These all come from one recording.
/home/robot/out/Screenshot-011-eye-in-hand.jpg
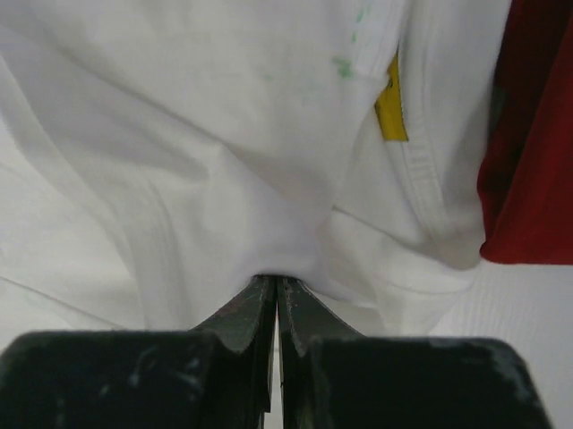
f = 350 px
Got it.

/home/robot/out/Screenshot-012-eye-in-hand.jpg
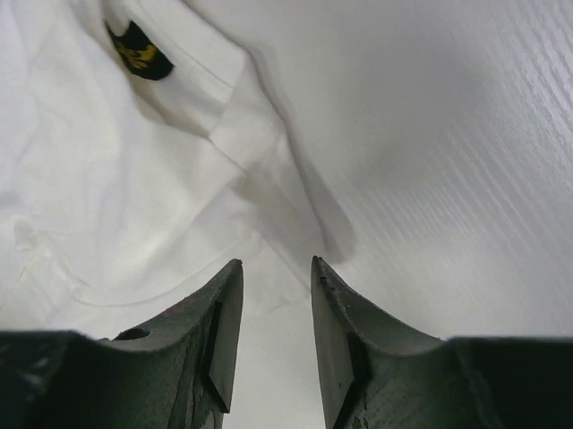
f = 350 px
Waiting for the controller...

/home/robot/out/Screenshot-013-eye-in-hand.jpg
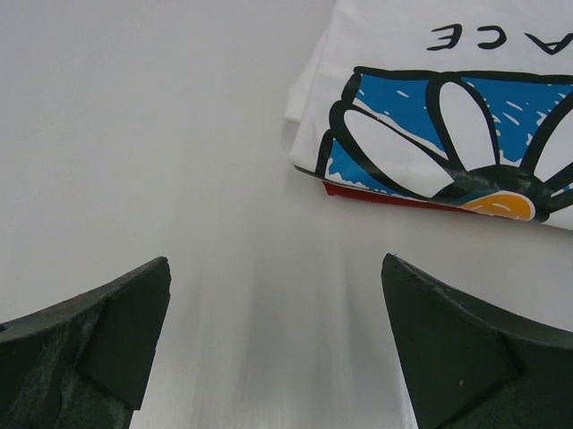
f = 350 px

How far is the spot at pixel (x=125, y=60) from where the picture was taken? 0.336 m
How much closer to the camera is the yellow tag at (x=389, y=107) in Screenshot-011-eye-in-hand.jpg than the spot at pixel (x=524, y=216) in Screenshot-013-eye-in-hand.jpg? 0.057 m
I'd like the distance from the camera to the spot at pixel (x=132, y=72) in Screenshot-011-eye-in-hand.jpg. 0.129 m
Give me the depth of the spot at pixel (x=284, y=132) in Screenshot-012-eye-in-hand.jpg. 0.179 m
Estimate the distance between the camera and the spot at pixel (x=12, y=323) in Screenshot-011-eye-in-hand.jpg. 0.218 m
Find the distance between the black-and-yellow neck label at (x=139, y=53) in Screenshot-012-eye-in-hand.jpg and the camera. 0.195 m
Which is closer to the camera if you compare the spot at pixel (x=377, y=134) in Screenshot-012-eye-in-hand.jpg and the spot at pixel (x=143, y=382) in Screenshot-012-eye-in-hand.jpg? The spot at pixel (x=143, y=382) in Screenshot-012-eye-in-hand.jpg
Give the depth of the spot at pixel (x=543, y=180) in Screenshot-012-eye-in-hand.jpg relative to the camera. 0.138 m
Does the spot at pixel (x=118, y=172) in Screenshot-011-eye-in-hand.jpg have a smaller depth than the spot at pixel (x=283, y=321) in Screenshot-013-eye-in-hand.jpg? Yes
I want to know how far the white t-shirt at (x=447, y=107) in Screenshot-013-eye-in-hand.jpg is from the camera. 0.197 m
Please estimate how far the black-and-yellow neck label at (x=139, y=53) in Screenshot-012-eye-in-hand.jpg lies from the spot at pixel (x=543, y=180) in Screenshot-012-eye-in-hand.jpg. 0.208 m
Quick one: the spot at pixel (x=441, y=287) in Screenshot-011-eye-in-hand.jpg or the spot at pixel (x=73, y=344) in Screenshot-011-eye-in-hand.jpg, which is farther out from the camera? The spot at pixel (x=441, y=287) in Screenshot-011-eye-in-hand.jpg
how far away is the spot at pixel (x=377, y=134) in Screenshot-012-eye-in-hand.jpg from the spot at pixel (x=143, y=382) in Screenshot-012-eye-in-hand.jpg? 0.141 m
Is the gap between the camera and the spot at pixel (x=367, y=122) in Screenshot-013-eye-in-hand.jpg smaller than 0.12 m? No
